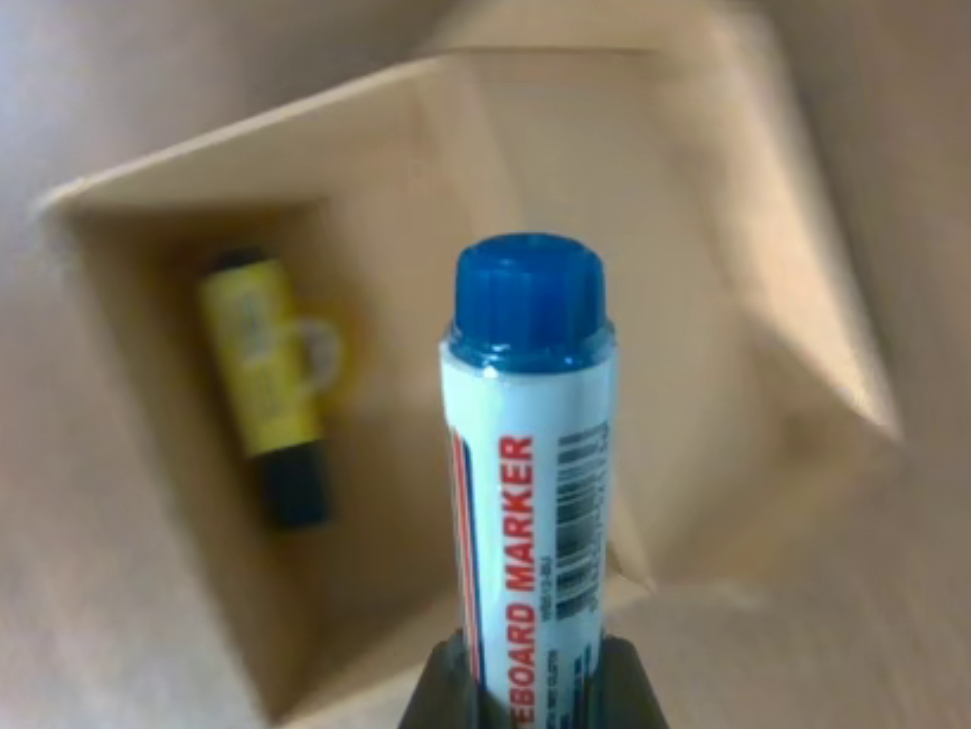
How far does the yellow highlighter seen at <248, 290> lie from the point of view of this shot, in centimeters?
30.4 centimeters
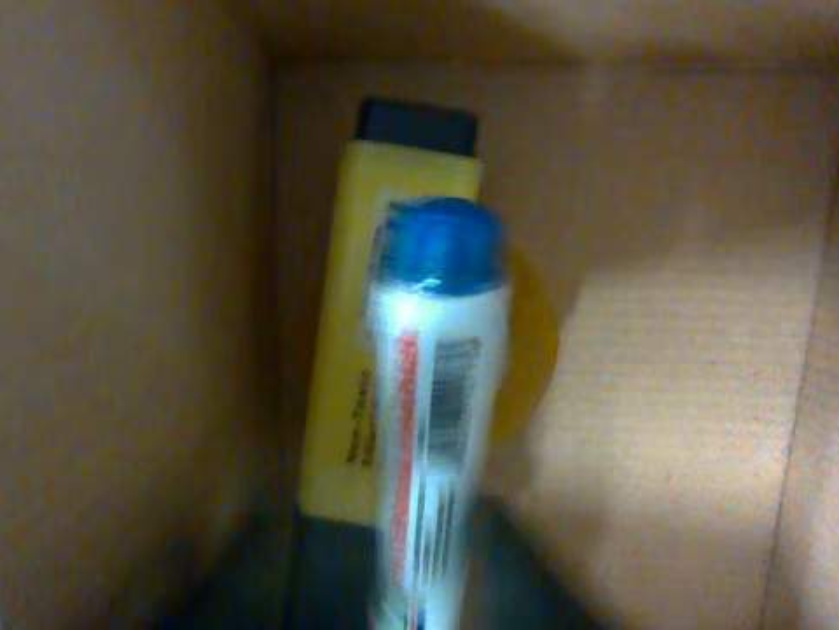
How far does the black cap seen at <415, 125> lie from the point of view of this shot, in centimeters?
10.1 centimeters
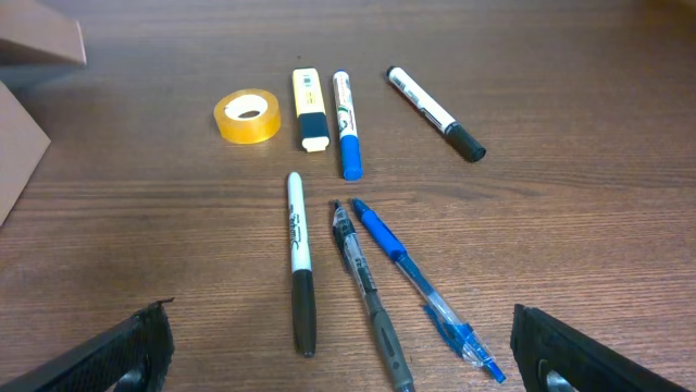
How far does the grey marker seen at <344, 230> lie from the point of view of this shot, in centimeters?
23.9 centimeters
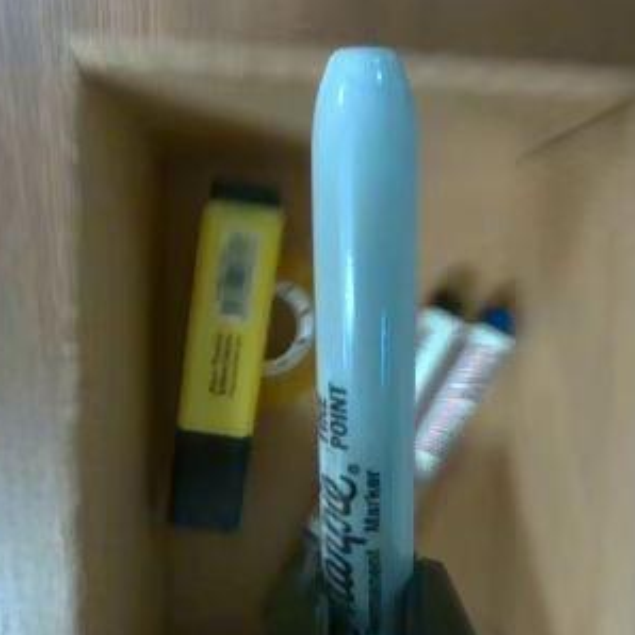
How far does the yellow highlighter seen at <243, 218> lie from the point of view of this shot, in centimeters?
22.0 centimeters
